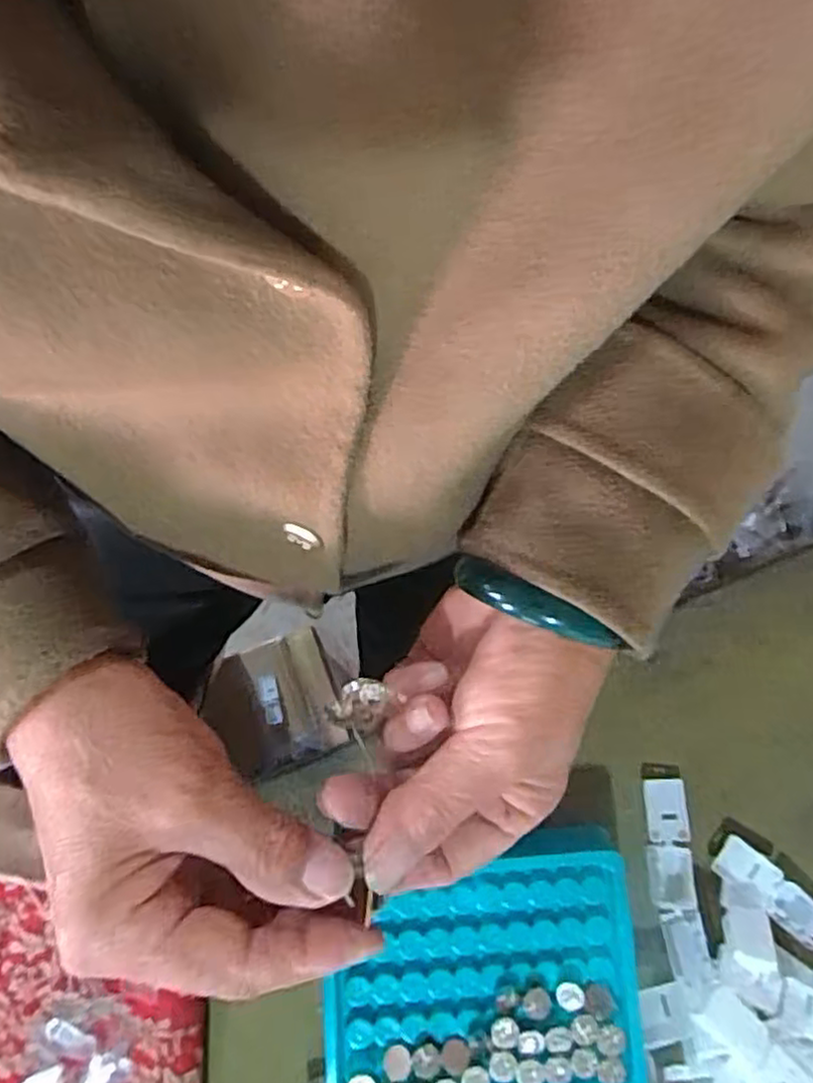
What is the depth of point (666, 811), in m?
0.330
